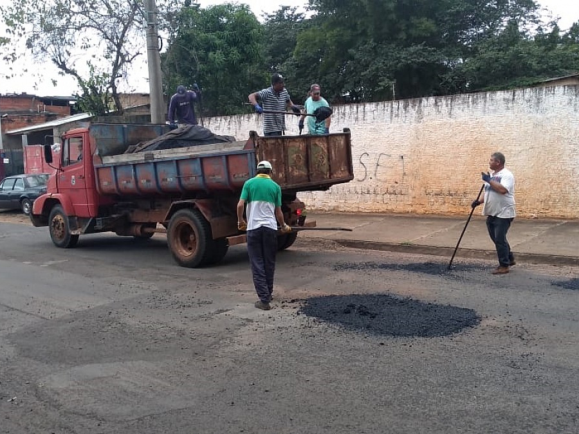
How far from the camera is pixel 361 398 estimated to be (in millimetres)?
4404

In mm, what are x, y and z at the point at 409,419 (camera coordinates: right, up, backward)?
(780, -1317, -4020)

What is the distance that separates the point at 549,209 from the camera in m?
12.3

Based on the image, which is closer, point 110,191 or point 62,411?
point 62,411

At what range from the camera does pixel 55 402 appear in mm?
4649

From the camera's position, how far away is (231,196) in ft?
32.2

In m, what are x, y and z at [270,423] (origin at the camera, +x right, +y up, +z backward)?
(-0.12, -1.35, -4.09)

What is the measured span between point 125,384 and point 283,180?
487cm

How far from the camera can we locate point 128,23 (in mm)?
22143

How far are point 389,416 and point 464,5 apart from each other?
23.2m

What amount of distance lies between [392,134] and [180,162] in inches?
246

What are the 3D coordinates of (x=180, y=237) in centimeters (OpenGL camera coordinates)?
(-176, -33, -1024)

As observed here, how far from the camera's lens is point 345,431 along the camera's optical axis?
3.92 m

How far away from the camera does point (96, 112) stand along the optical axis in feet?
83.4

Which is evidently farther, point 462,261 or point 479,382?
point 462,261

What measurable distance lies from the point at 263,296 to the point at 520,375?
3161 millimetres

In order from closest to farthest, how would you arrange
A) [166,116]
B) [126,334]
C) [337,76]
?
[126,334] < [166,116] < [337,76]

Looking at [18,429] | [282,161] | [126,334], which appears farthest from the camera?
[282,161]

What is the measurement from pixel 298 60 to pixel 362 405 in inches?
947

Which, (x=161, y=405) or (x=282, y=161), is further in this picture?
(x=282, y=161)

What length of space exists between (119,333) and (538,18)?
81.1ft

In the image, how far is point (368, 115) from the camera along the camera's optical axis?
1484 cm

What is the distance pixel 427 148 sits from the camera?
45.5 ft
